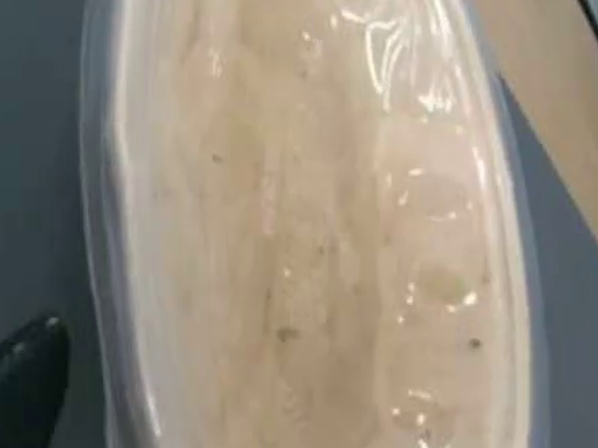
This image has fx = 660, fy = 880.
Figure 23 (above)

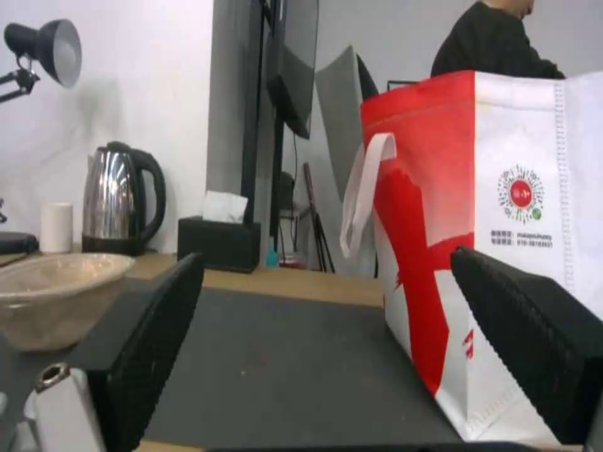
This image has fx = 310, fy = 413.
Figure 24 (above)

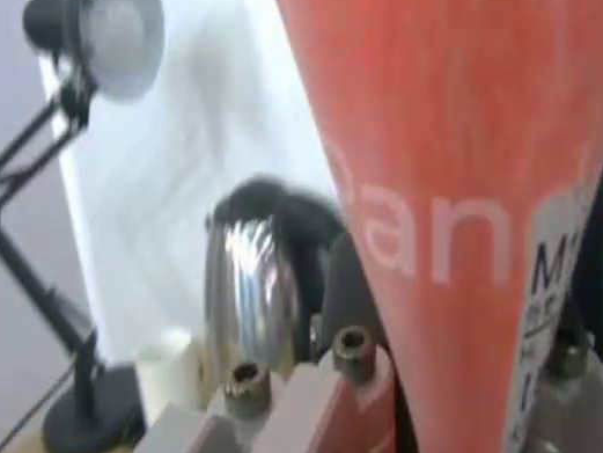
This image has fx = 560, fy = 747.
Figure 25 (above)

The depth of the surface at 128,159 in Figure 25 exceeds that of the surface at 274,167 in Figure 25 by 219mm.
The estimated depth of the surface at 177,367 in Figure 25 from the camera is 689mm.
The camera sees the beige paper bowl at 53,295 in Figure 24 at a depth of 320mm.
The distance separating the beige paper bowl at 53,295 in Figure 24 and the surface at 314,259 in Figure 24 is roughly 2655mm.
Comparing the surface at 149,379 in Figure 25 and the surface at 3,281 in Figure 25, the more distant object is the surface at 3,281 in Figure 25.
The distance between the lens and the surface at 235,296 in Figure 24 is 630mm.
